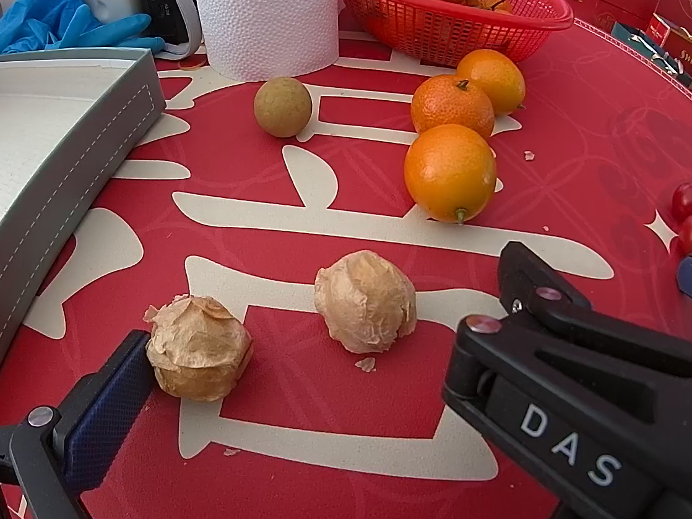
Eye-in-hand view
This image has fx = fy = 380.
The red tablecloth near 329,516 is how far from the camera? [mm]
84
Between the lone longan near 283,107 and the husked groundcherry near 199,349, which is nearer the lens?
husked groundcherry
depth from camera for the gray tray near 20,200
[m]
0.102
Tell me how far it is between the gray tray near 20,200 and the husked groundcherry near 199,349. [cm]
8.5
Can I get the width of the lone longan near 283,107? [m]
0.025
